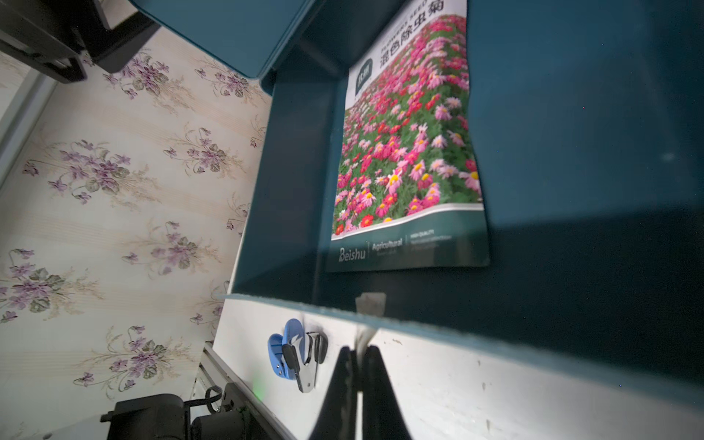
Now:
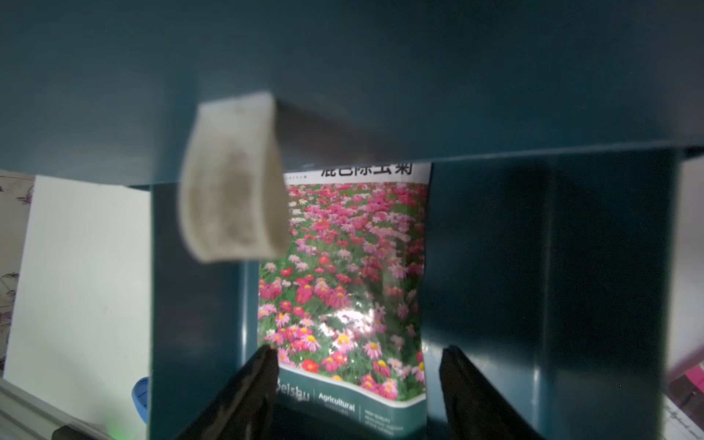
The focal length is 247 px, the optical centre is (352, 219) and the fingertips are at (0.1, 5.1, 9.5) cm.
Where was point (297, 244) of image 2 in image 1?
[363, 130]
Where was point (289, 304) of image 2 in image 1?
[355, 179]
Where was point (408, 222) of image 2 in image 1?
[442, 42]
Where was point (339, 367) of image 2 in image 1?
[390, 208]
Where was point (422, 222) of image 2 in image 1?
[461, 45]
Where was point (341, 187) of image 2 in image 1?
[392, 64]
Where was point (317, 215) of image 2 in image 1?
[377, 97]
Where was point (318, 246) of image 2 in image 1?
[377, 120]
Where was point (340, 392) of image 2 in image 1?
[390, 233]
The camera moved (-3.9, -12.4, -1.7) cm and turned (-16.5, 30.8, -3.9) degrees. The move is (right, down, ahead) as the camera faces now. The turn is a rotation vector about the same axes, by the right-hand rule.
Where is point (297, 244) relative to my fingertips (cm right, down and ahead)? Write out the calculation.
Same point in image 1: (363, 130)
Lens distortion: small
With the camera's turn undone = (363, 130) rotated by (16.5, -30.8, 3.9) degrees = (218, 11)
Disparity in y = 11 - 244 = -233 px
Pixels from centre = 11 - 219 = -208 px
Depth = (focal length * move down - pixels from centre * move ahead) / disparity = (247 * (-12.4) - (-208) * (-1.7)) / (-233) = (-3062.8 - 353.6) / (-233) = -3416.4 / (-233) = 14.7 cm
Right of the camera = (x - centre x) * depth / focal length = (297 - 352) * 14.7 / 247 = -3.3 cm
Down from the camera = (y - centre y) * depth / focal length = (244 - 219) * 14.7 / 247 = 1.5 cm
From the fingertips = (right, down, depth) - fingertips = (-3.3, 1.5, 14.7) - (0.1, 5.1, 9.5) = (-3.4, -3.6, 5.2) cm
Between the fingers? no
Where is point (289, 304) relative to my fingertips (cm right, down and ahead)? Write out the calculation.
Same point in image 1: (355, 179)
Lens distortion: small
With the camera's turn undone = (355, 179) rotated by (16.5, -30.8, 3.9) degrees = (207, 80)
Disparity in y = 80 - 304 = -224 px
Pixels from centre = 80 - 219 = -139 px
Depth = (focal length * move down - pixels from centre * move ahead) / disparity = (247 * (-12.4) - (-139) * (-1.7)) / (-224) = (-3062.8 - 236.3) / (-224) = -3299.1 / (-224) = 14.7 cm
Right of the camera ~ -3.7 cm
Down from the camera ~ 4.7 cm
From the fingertips = (right, down, depth) - fingertips = (-3.7, 4.7, 14.7) - (0.1, 5.1, 9.5) = (-3.8, -0.4, 5.2) cm
Between the fingers? no
